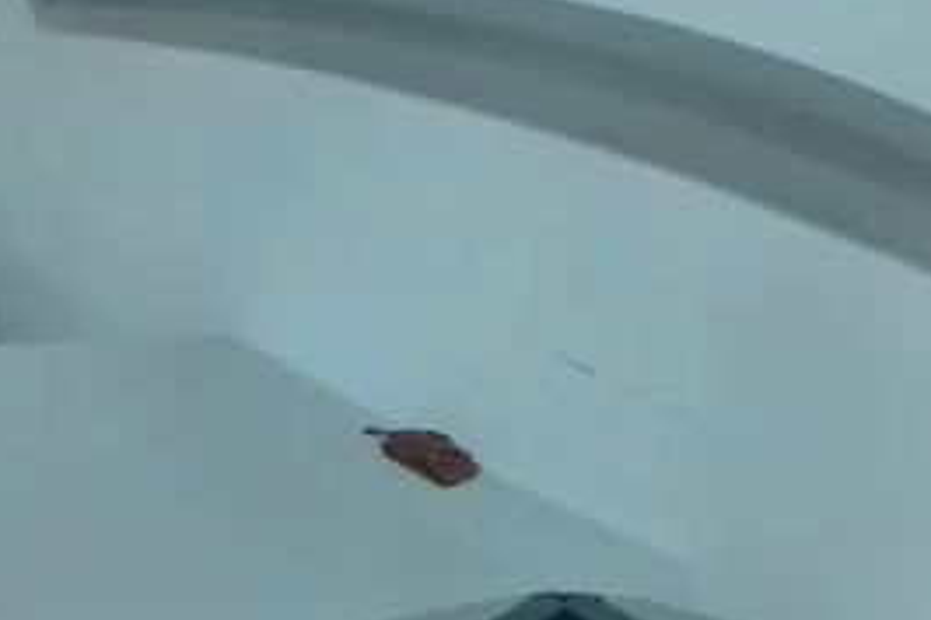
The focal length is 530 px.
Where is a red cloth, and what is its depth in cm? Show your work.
Position in the image: (432, 457)
Edge pixels: (382, 428), (474, 479)
Span in pixels = sqrt((474 - 382)^2 + (479 - 428)^2) = 105 px
True span ≈ 17.8 cm
Depth = focal length * true span / span in pixels = 530 * 17.8 / 105 = 89.8 cm
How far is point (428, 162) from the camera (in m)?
0.840
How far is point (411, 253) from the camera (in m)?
0.854
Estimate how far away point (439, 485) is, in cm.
78.0
